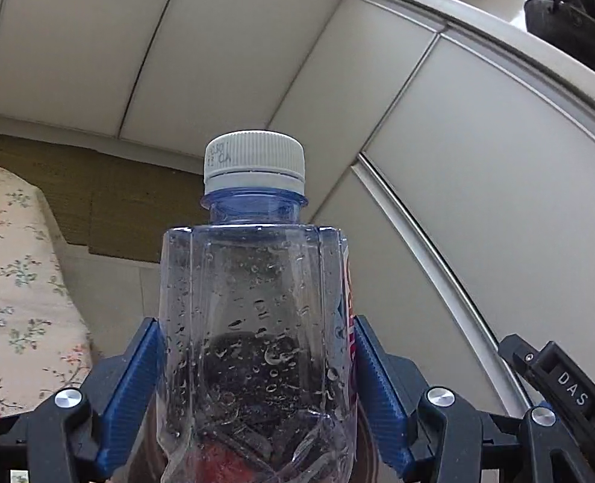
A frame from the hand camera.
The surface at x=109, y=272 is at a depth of 28 in.
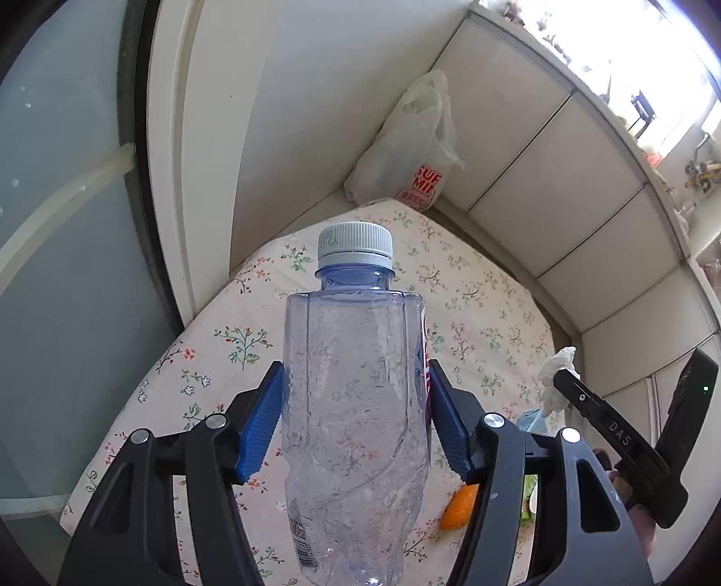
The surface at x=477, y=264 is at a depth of 20 in.
